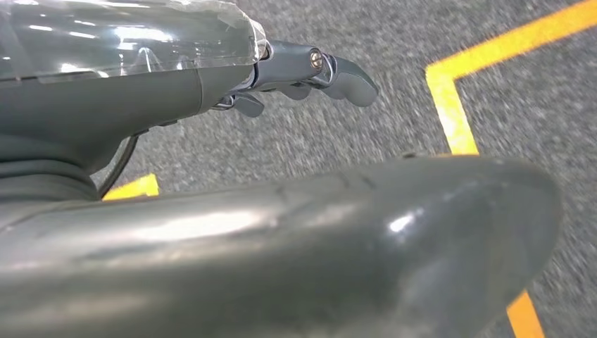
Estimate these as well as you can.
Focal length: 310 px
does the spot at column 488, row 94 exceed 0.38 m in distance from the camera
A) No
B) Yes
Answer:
B)
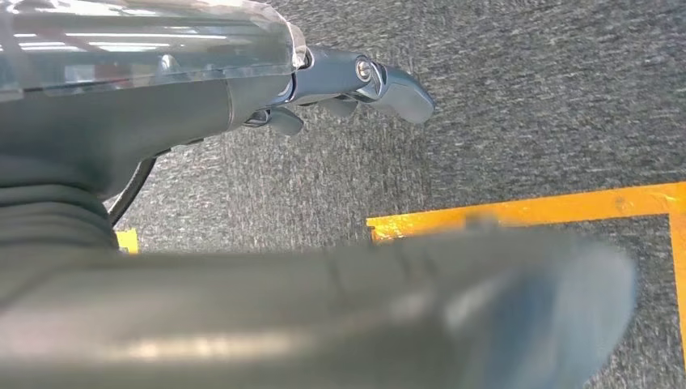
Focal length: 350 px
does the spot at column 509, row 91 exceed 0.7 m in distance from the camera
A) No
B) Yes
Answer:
A)
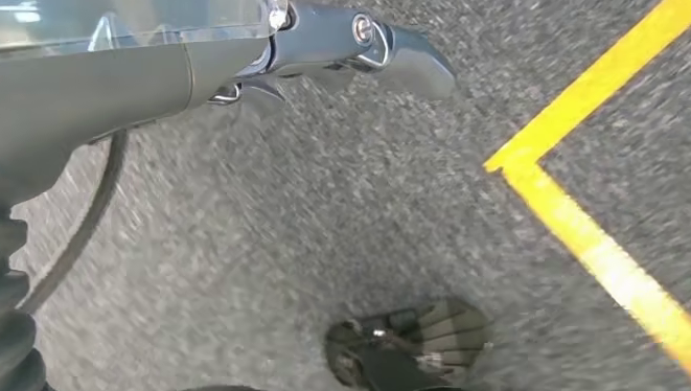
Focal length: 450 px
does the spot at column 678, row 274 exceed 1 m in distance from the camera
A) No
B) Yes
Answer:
A)
